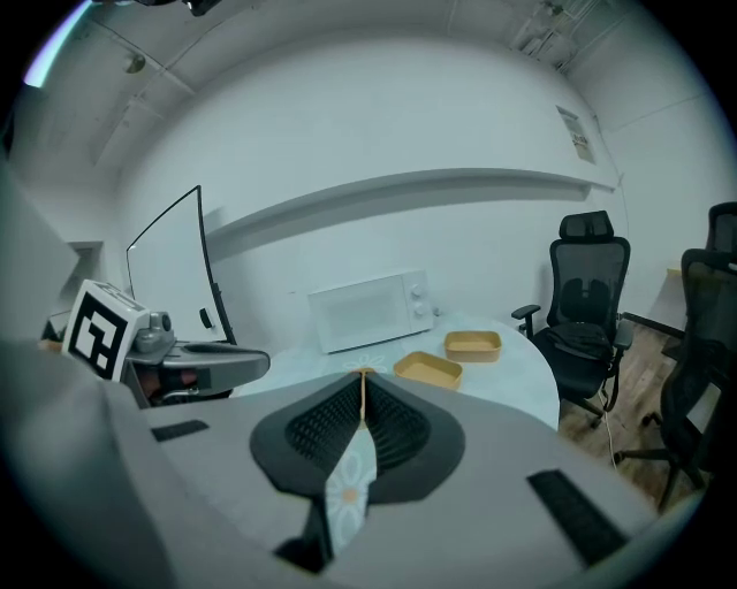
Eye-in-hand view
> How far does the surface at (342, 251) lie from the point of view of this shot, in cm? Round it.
99
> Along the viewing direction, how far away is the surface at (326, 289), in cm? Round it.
62
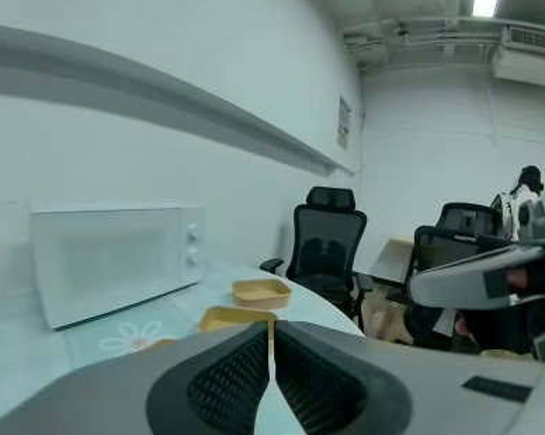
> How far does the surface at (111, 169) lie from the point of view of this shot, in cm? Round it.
68
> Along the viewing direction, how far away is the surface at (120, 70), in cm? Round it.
58
